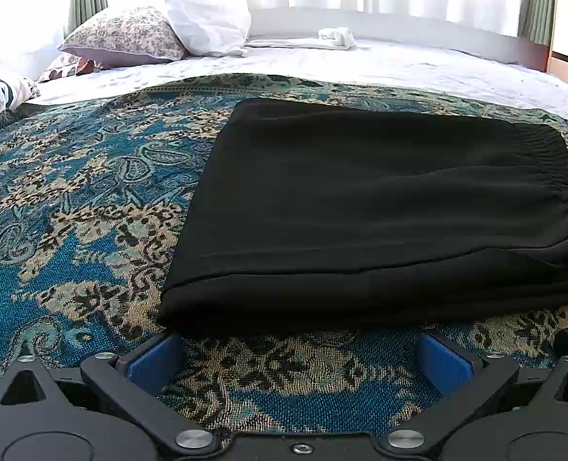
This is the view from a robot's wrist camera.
Determine the distance from the pants at pixel 391,214 to the surface at 21,225. Measure in centimetres. Measured point to point, the pants at pixel 391,214 and the surface at 21,225 are 27.0 cm apart.
What's the 3D distance the surface at 463,202 to the surface at 498,49, in centimetres? Between the surface at 463,202 and the surface at 498,49, the distance is 174.6 cm.
which one closer to camera, the surface at 21,225 or the surface at 66,300? Of the surface at 21,225 and the surface at 66,300, nearest the camera position is the surface at 66,300.
